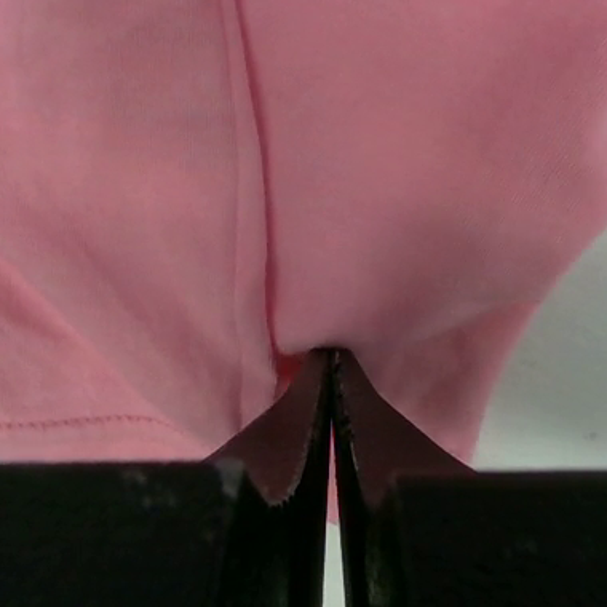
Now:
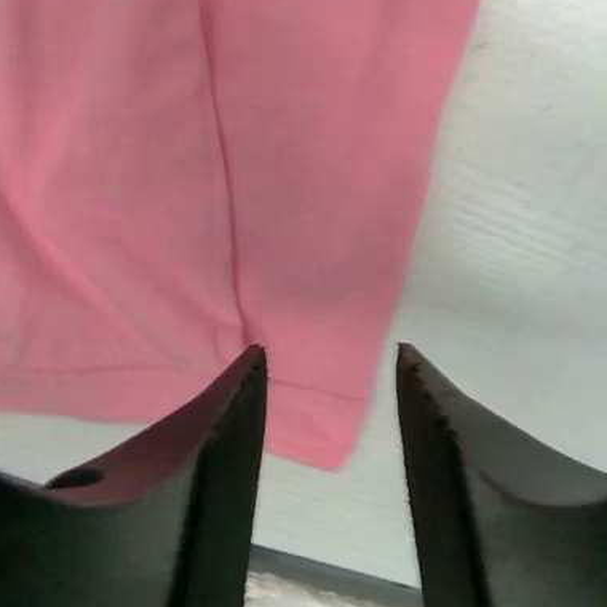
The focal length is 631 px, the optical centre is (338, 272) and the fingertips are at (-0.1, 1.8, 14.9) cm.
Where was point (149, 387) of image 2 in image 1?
[144, 445]
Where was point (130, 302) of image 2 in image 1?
[109, 330]
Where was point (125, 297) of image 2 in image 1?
[101, 323]
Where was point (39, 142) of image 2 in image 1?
out of view
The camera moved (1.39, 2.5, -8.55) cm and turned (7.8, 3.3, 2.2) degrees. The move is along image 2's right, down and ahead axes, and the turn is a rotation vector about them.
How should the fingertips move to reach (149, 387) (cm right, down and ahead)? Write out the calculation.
Match in image 1: (144, 445)
Lens distortion: small
Without the rotation = (144, 445) rotated by (-7.8, -3.3, -2.2) degrees = (102, 555)
Shift in y = 555 - 387 = 168 px
Pixels from centre = 555 - 272 = 283 px
Depth = (focal length × move down - pixels from centre × move ahead) / shift = (631 × 2.5 - 283 × (-8.55)) / 168 = (1577.5 - (-2419.65)) / 168 = 3997.15 / 168 = 23.8 cm
Right of the camera = (x - centre x) × depth / focal length = (149 - 338) × 23.8 / 631 = -7.1 cm
Down from the camera = (y - centre y) × depth / focal length = (387 - 272) × 23.8 / 631 = 4.3 cm
From the fingertips = (right, down, depth) - fingertips = (-7.1, 4.3, 23.8) - (-0.1, 1.8, 14.9) = (-7.0, 2.5, 8.9) cm
Between the fingers? no
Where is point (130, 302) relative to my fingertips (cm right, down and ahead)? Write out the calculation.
Match in image 1: (109, 330)
Lens distortion: small
Without the rotation = (109, 330) rotated by (-7.8, -3.3, -2.2) degrees = (65, 431)
Shift in y = 431 - 302 = 129 px
Pixels from centre = 431 - 272 = 159 px
Depth = (focal length × move down - pixels from centre × move ahead) / shift = (631 × 2.5 - 159 × (-8.55)) / 129 = (1577.5 - (-1359.45)) / 129 = 2936.95 / 129 = 22.8 cm
Right of the camera = (x - centre x) × depth / focal length = (130 - 338) × 22.8 / 631 = -7.5 cm
Down from the camera = (y - centre y) × depth / focal length = (302 - 272) × 22.8 / 631 = 1.1 cm
From the fingertips = (right, down, depth) - fingertips = (-7.5, 1.1, 22.8) - (-0.1, 1.8, 14.9) = (-7.4, -0.7, 7.9) cm
Between the fingers? no
